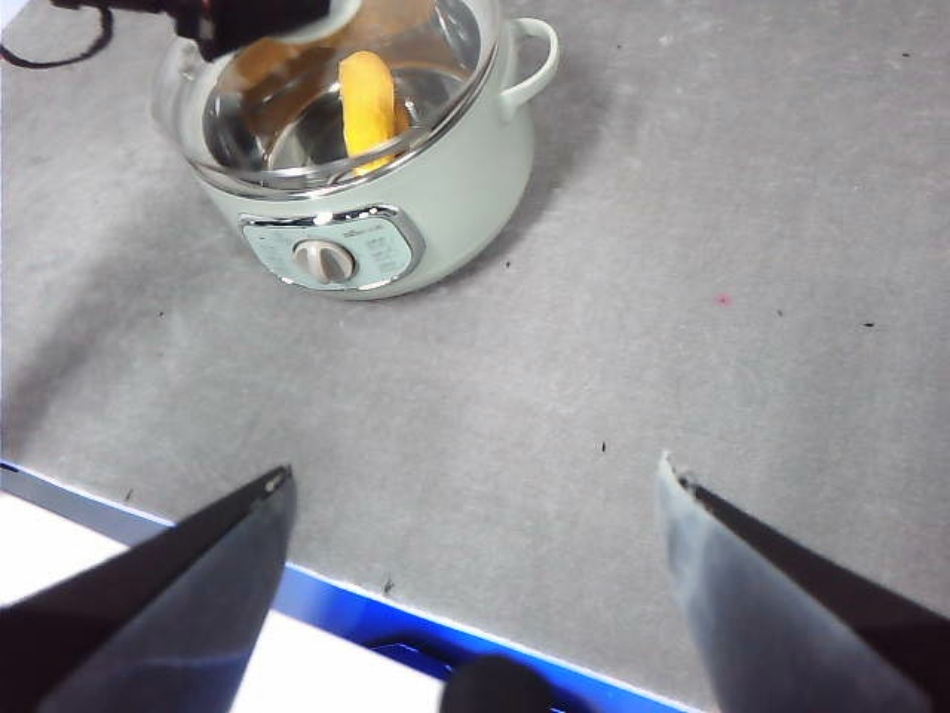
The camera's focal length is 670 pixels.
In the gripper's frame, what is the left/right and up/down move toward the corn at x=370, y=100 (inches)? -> Left by 3.4 in and up by 2.7 in
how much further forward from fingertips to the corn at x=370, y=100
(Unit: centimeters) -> About 42.8 cm
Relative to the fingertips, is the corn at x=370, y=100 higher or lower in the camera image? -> Higher
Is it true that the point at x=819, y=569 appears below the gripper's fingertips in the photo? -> Yes
